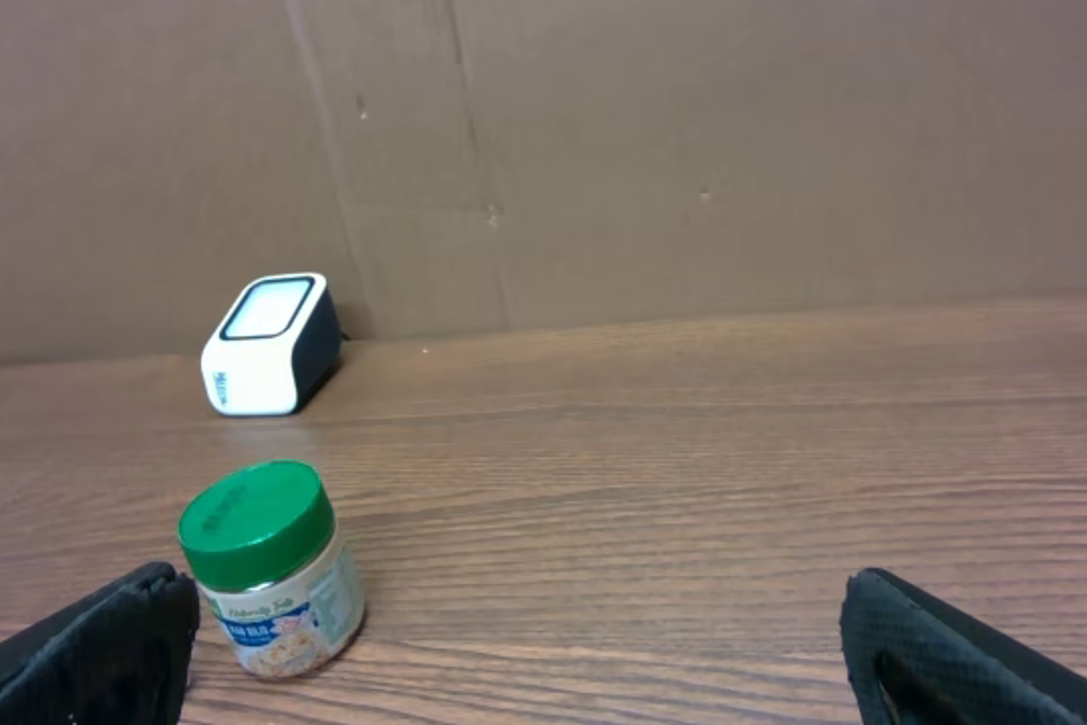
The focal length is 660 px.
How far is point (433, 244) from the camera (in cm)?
63.6
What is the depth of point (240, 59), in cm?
59.1
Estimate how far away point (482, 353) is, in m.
0.616
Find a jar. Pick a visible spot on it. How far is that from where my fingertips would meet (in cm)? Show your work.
Where the fingertips would meet: pixel (530, 599), depth ≈ 9.5 cm
Jar: pixel (262, 542), depth ≈ 27.9 cm
Ahead = object depth - fingertip depth = 27.9 - 9.5 = 18.4 cm
Right of the fingertips ≈ -11.5 cm
Down from the fingertips ≈ 4.4 cm
Straight-line distance = √(ahead² + right² + down²) = √(18.4² + (-11.5)² + 4.4²) = 22.1 cm
